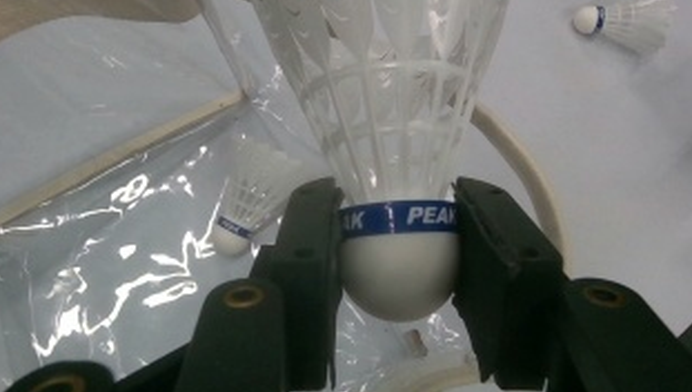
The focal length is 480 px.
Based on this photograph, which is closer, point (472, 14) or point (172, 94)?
point (472, 14)

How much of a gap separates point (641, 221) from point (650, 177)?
0.156 feet

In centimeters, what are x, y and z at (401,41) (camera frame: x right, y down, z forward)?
(1.0, -2.8, 8.8)

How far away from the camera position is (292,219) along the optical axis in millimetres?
91

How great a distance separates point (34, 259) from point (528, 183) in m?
0.308

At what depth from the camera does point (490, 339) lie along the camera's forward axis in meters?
0.081

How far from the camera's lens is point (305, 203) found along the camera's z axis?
0.097m

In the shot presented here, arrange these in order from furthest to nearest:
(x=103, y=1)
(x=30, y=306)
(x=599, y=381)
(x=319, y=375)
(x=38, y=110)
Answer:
(x=38, y=110)
(x=30, y=306)
(x=103, y=1)
(x=319, y=375)
(x=599, y=381)

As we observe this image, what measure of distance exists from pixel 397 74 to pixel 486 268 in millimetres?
38

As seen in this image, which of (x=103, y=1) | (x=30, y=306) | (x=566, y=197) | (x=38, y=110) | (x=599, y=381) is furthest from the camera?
(x=566, y=197)

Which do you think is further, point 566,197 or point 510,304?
point 566,197

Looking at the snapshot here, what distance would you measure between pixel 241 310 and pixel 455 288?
0.155ft

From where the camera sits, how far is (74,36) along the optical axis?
353 mm

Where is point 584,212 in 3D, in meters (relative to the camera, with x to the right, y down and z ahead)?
(0.209, 0.015, 0.421)

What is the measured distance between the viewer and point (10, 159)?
328mm

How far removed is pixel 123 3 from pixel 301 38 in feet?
0.547

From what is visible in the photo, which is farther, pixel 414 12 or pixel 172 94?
pixel 172 94

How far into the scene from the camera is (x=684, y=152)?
467mm

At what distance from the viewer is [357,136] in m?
0.093

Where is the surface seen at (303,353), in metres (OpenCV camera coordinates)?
(-0.007, 0.025, 0.079)

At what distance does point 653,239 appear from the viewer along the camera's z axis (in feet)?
1.415

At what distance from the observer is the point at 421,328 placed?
360 mm

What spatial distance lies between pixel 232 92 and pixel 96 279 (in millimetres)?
164
